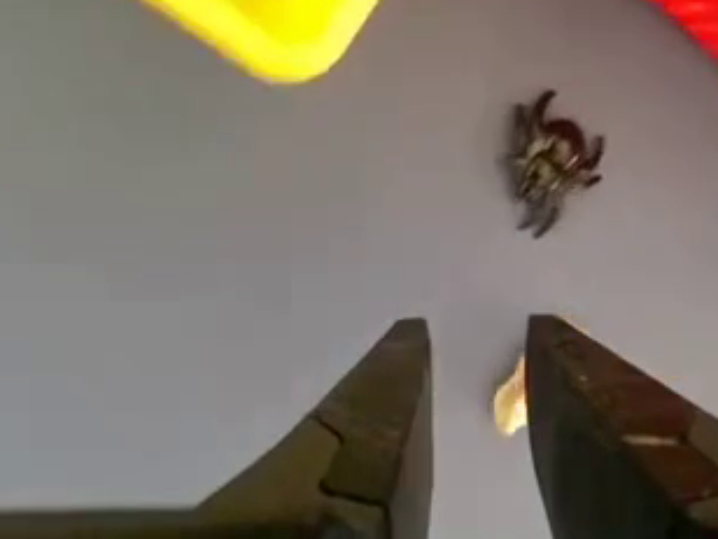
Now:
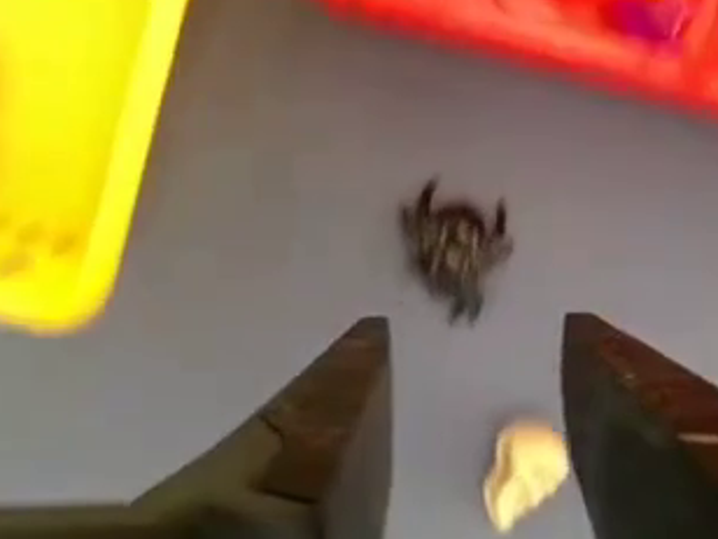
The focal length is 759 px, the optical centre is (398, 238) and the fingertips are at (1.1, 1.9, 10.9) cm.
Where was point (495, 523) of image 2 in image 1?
[490, 431]
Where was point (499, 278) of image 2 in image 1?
[576, 203]
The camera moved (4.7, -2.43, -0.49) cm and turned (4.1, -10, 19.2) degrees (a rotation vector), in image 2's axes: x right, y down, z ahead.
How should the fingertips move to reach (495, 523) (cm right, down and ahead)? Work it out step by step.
Same point in image 1: (490, 431)
Lens distortion: small
With the camera's turn undone = (490, 431) rotated by (-4.1, 10, -19.2) degrees = (702, 432)
Shift in x = 702 - 495 = 207 px
Pixels from centre = 702 - 398 = 304 px
Depth = (focal length * move right - pixels from centre * move ahead) / shift = (759 * 4.7 - 304 * (-0.49)) / 207 = (3567.3 - (-148.96)) / 207 = 3716.26 / 207 = 18.0 cm
Right of the camera = (x - centre x) * depth / focal length = (495 - 398) * 18.0 / 759 = 2.3 cm
Down from the camera = (y - centre y) * depth / focal length = (523 - 238) * 18.0 / 759 = 6.8 cm
From the fingertips = (right, down, depth) - fingertips = (2.3, 6.8, 18.0) - (1.1, 1.9, 10.9) = (1.2, 4.9, 7.1) cm
Is that point where the fingertips would close? no
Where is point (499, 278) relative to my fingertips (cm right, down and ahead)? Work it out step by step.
Same point in image 1: (576, 203)
Lens distortion: small
With the camera's turn undone = (576, 203) rotated by (-4.1, 10, -19.2) degrees = (706, 174)
Shift in x = 706 - 499 = 207 px
Pixels from centre = 706 - 398 = 308 px
Depth = (focal length * move right - pixels from centre * move ahead) / shift = (759 * 4.7 - 308 * (-0.49)) / 207 = (3567.3 - (-150.92)) / 207 = 3718.22 / 207 = 18.0 cm
Right of the camera = (x - centre x) * depth / focal length = (499 - 398) * 18.0 / 759 = 2.4 cm
Down from the camera = (y - centre y) * depth / focal length = (278 - 238) * 18.0 / 759 = 0.9 cm
From the fingertips = (right, down, depth) - fingertips = (2.4, 0.9, 18.0) - (1.1, 1.9, 10.9) = (1.3, -1.0, 7.1) cm
Is that point where the fingertips would close? no
